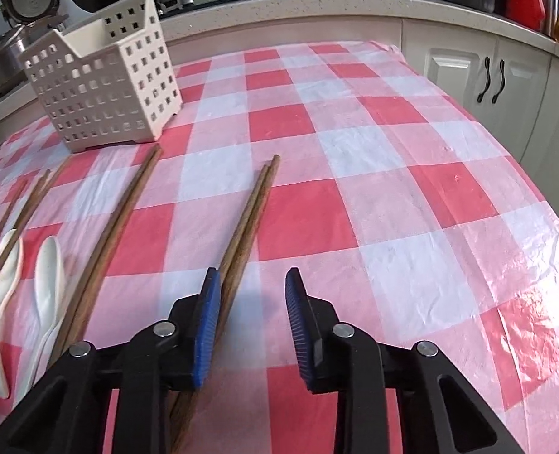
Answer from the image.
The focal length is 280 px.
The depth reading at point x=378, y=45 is 15 inches.
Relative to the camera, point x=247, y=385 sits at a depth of 4 inches.
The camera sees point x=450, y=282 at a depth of 5 inches.
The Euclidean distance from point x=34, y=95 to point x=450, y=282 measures 28 inches.
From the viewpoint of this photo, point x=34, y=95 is 14 inches away.
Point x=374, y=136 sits 8 inches from the camera.
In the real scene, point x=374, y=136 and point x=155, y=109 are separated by 8 inches, point to point.
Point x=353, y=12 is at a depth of 14 inches.
